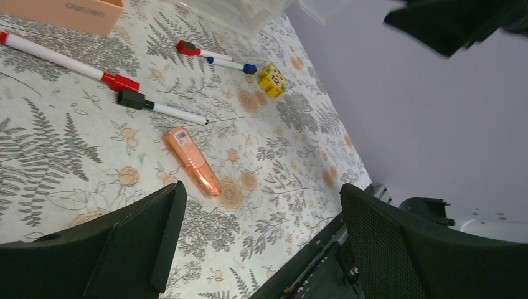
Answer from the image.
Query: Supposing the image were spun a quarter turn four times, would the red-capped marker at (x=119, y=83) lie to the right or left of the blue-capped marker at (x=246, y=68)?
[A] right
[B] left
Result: [B] left
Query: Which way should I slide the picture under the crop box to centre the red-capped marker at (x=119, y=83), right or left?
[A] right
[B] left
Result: [A] right
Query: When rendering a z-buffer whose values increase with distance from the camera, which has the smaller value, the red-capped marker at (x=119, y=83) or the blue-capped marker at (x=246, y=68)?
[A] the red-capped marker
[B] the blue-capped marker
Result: [A] the red-capped marker
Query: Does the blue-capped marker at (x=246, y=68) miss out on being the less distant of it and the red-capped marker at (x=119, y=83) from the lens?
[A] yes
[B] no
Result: [A] yes
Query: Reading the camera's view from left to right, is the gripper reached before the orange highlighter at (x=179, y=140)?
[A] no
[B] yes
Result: [A] no
